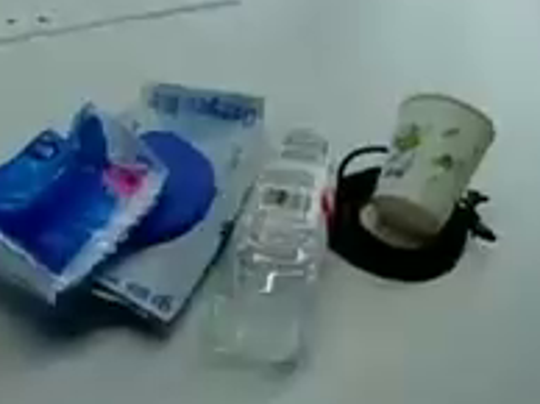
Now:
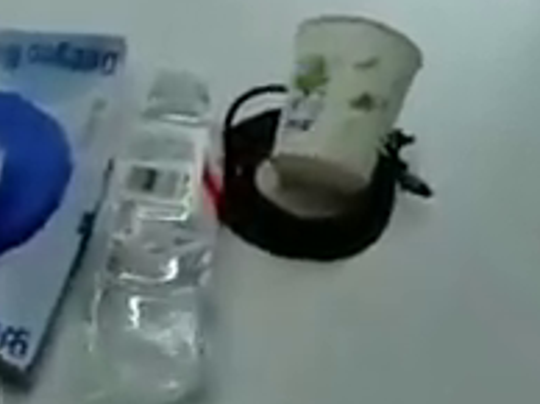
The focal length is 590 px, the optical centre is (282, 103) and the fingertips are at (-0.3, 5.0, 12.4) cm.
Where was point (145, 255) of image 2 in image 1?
[276, 245]
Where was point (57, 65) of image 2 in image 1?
[209, 114]
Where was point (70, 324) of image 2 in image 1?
[207, 296]
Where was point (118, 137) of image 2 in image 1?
[254, 172]
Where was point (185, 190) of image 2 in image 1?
[307, 206]
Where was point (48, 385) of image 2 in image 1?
[182, 338]
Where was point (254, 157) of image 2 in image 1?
[359, 200]
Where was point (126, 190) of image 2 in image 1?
[262, 204]
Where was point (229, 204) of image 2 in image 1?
[337, 233]
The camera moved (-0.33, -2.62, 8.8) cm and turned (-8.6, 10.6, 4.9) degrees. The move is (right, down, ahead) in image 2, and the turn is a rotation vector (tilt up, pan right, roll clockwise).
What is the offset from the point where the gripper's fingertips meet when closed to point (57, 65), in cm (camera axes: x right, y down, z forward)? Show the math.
In image 1: (209, 114)
Lens distortion: too large to triangulate
Depth by eye ≈ 33.5 cm
Right of the camera ≈ -13.5 cm
Down from the camera ≈ -2.3 cm
From the fingertips = (right, down, depth) − fingertips = (-13.5, -2.3, 33.5) − (-0.3, 5.0, 12.4) = (-13.2, -7.3, 21.1) cm
Between the fingers? no
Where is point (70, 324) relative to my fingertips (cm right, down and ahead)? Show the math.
In image 1: (207, 296)
Lens distortion: too large to triangulate
Depth by eye ≈ 23.5 cm
Right of the camera ≈ -9.3 cm
Down from the camera ≈ 9.7 cm
From the fingertips = (right, down, depth) − fingertips = (-9.3, 9.7, 23.5) − (-0.3, 5.0, 12.4) = (-9.0, 4.7, 11.1) cm
Between the fingers? no
